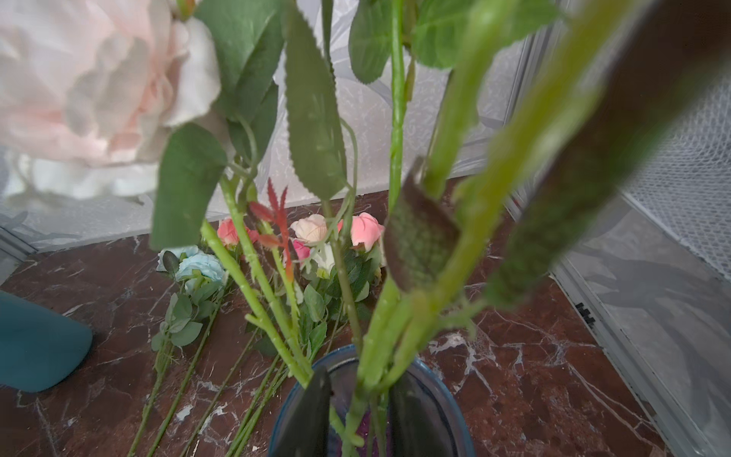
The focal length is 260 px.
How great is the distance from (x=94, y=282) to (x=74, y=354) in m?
0.18

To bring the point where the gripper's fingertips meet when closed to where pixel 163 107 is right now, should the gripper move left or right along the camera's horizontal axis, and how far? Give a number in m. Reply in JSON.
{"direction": "left", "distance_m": 0.050}

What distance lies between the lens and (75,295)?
0.53 m

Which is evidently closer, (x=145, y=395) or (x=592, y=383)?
(x=592, y=383)

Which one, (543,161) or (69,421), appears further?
(69,421)

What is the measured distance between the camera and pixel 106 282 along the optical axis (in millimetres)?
536

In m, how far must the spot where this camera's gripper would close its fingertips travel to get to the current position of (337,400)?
0.08

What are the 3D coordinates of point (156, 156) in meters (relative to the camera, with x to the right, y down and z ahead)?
(-0.055, -0.019, 0.071)

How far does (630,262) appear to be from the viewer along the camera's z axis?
1.169 ft

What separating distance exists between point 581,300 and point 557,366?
0.423ft

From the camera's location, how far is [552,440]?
282mm

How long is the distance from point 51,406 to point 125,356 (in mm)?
104

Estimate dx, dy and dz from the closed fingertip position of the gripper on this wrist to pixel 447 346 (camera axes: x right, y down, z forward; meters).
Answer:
(0.129, 0.101, 0.264)

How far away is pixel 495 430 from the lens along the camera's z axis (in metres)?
0.29

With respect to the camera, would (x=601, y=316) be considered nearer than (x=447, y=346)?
No

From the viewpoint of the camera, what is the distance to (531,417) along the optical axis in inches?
11.66

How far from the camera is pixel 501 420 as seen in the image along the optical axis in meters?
0.30

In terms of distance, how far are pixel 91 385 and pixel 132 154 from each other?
1.777 feet

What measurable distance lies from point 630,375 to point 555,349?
0.268ft

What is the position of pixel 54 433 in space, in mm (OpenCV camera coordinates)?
(-426, 269, 361)

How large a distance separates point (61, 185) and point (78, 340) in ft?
1.80

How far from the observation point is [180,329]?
397 millimetres

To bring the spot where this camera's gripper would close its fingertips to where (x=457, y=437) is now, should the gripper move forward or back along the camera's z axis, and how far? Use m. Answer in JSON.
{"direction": "forward", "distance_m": 0.031}

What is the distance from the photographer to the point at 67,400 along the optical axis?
38.9 centimetres

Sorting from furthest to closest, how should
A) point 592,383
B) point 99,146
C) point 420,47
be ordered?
point 592,383
point 420,47
point 99,146

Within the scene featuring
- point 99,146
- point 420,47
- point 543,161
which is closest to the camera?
point 543,161

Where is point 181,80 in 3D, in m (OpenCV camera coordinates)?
(-0.048, -0.038, 0.070)
